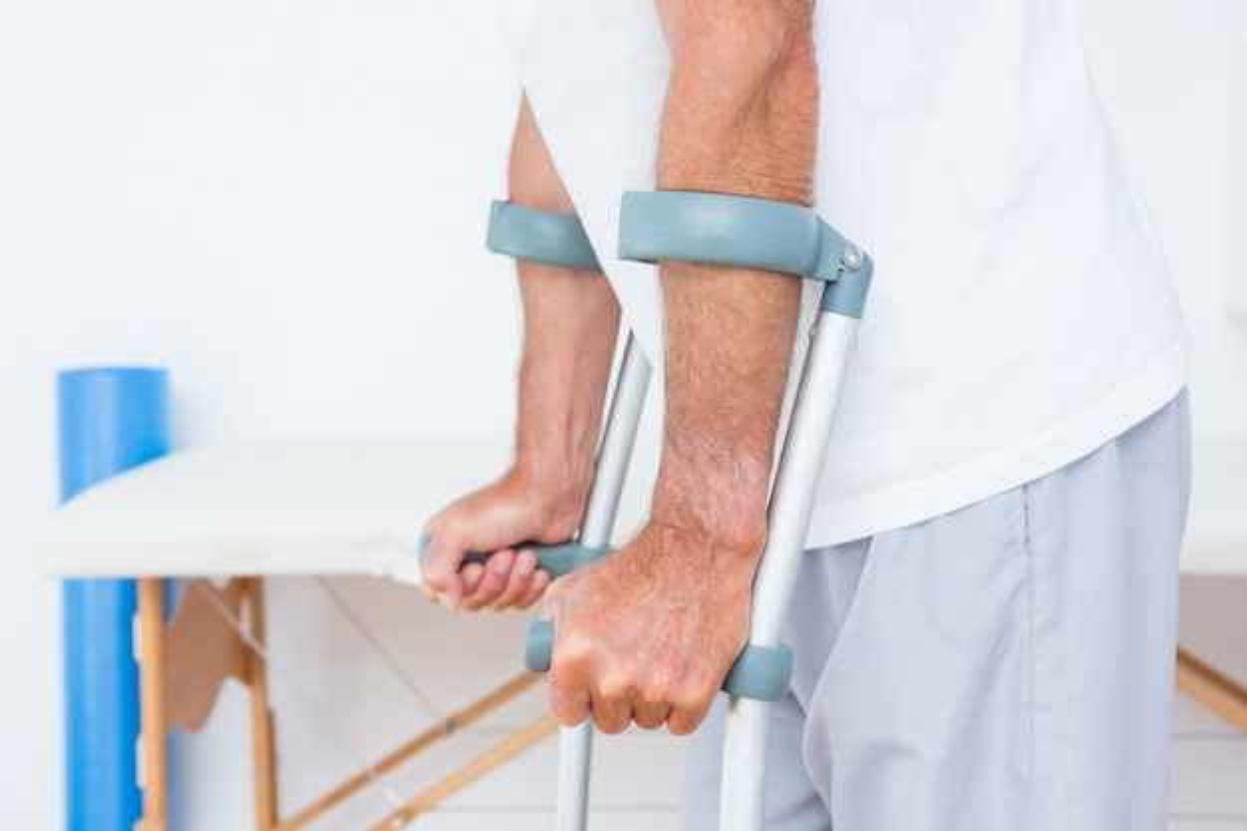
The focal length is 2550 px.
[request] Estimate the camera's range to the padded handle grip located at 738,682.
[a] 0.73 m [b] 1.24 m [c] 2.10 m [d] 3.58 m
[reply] [b] 1.24 m
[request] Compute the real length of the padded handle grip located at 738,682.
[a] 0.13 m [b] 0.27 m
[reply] [a] 0.13 m
